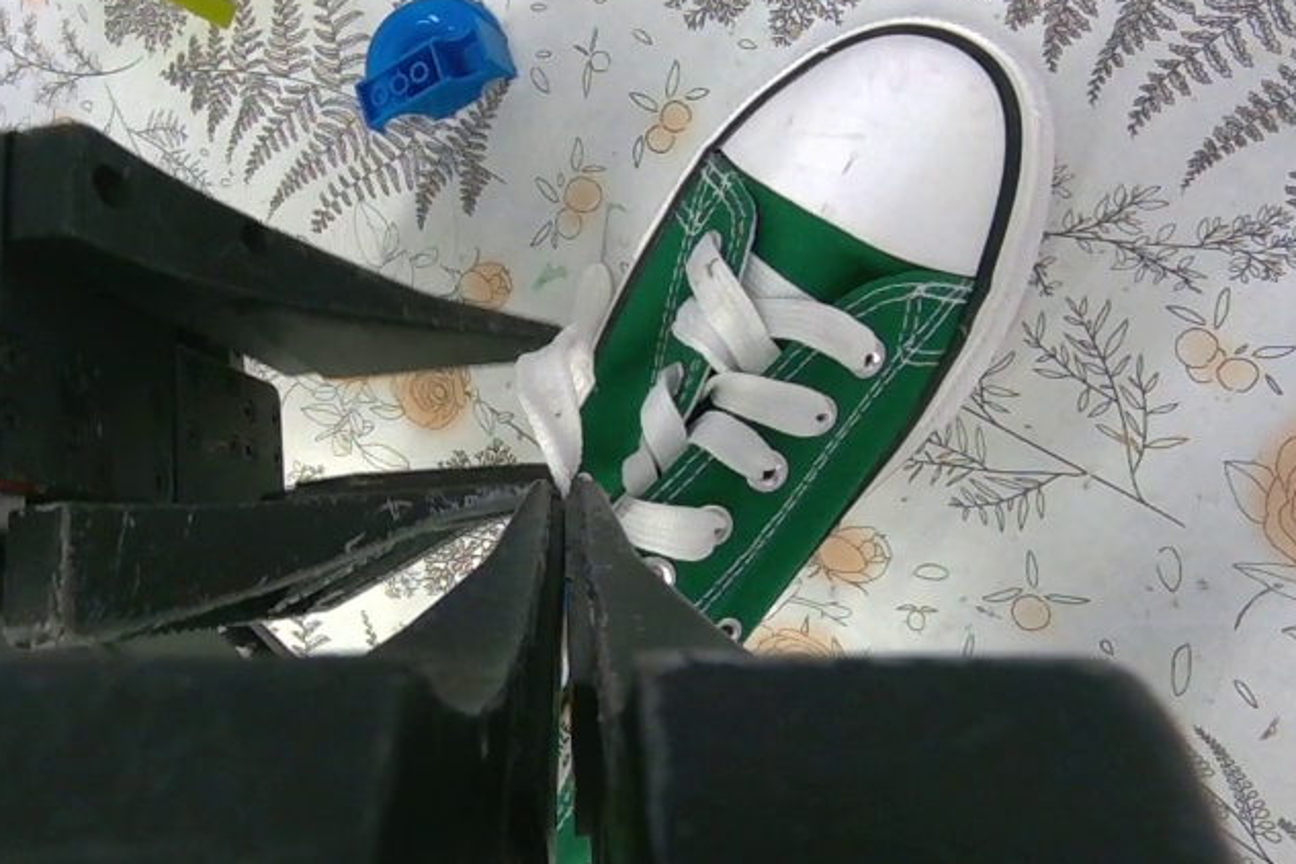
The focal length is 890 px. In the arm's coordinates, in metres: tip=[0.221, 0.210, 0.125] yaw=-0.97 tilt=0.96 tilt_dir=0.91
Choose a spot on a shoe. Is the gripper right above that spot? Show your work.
Shoe: pixel (795, 340)
Spot straight below the gripper: (671, 475)
Offset right in the picture ~ 0.025 m
Offset up in the picture ~ 0.030 m
Picture right, in the arm's axes = (cos(yaw), sin(yaw)) = (cos(-0.97), sin(-0.97)) = (0.565, -0.825)
Picture up, in the arm's axes = (-sin(yaw), cos(yaw)) = (0.825, 0.565)
Move = offset right * picture right + offset up * picture up = 0.025 * (0.565, -0.825) + 0.030 * (0.825, 0.565) = (0.039, -0.004) m
New position = tip + move = (0.221, 0.210) + (0.039, -0.004) = (0.260, 0.206) m
Distance to move = sqrt(0.039**2 + (-0.004)**2) = 0.039 m
Lined up (within 0.02 m)? 0.039 >= 0.02, so no
